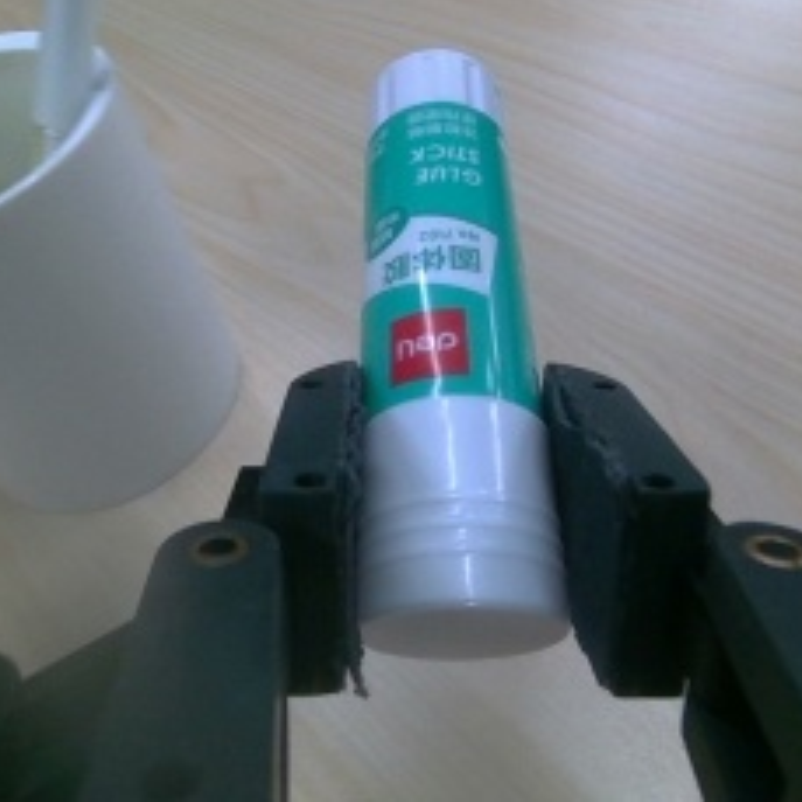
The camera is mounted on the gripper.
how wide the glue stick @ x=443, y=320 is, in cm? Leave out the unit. 2.3
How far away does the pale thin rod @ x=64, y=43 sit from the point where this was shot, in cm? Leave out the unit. 15.5
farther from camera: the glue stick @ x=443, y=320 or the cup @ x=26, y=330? cup
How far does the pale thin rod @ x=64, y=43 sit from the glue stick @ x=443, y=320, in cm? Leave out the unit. 11.0
